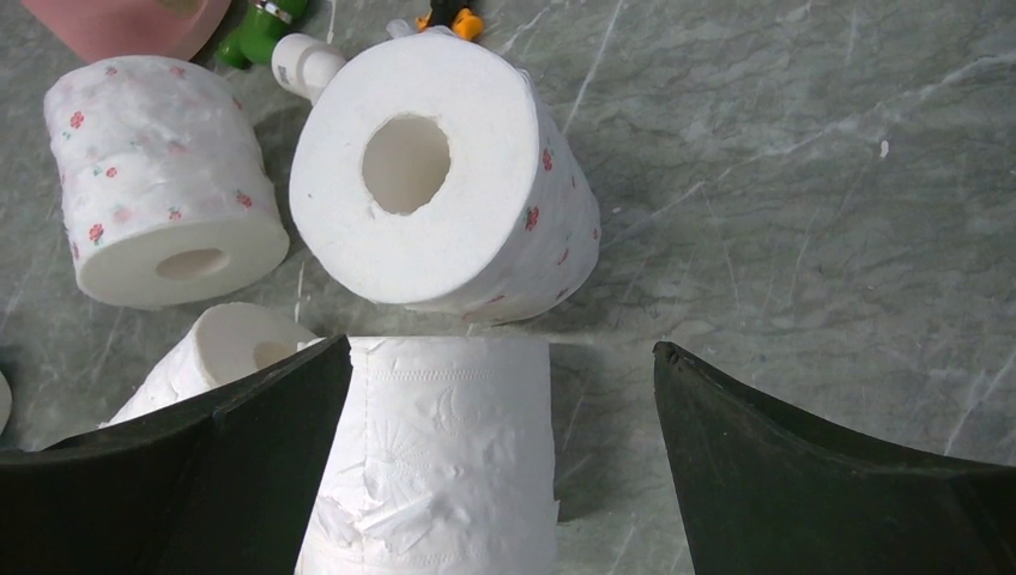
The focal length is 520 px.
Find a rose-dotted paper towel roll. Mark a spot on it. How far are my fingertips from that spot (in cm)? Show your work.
Where the fingertips would meet: at (497, 350), depth: about 14.9 cm
Rose-dotted paper towel roll: at (177, 236), depth: about 28.1 cm
Ahead = object depth - fingertip depth = 28.1 - 14.9 = 13.2 cm
Right of the fingertips: about -17.9 cm
Down from the fingertips: about -4.5 cm
Total distance = sqrt(ahead^2 + right^2 + down^2) = sqrt(13.2^2 + (-17.9)^2 + (-4.5)^2) = 22.7 cm
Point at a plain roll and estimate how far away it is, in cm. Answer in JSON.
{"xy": [435, 503], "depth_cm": 19.1}
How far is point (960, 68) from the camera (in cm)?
24.1
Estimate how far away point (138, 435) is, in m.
0.078
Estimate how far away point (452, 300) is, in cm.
19.8
